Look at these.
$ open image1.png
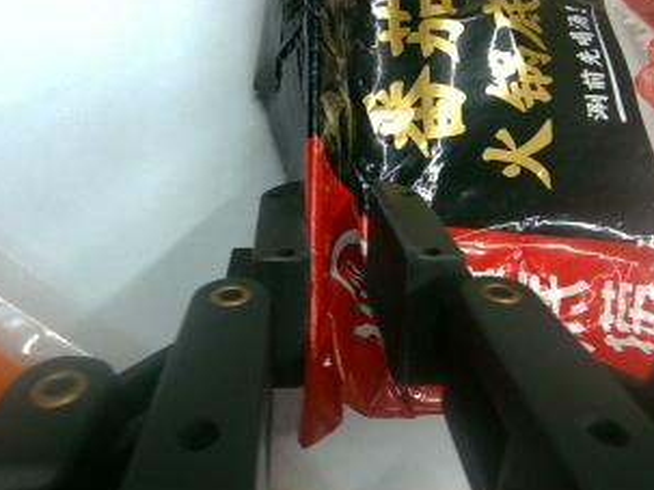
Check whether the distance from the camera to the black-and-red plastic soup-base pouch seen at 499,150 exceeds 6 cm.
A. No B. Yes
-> B.
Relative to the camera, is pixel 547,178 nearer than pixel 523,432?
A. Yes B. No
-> B.
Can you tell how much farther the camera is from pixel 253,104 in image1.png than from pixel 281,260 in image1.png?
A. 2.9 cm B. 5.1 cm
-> B.
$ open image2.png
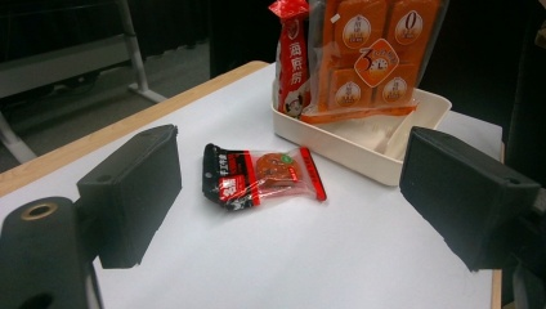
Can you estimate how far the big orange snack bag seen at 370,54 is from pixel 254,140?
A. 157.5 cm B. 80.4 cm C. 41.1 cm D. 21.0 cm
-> D.
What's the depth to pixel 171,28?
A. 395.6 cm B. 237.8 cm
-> B.
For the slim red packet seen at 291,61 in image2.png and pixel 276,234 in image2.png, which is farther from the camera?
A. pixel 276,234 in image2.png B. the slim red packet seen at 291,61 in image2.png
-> B.
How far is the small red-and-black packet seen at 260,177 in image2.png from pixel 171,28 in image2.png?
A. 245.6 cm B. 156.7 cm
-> A.
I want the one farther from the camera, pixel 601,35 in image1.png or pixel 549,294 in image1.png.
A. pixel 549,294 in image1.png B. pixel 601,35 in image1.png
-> B.
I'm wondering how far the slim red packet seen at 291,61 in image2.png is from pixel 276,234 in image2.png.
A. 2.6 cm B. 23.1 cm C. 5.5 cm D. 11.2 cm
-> B.
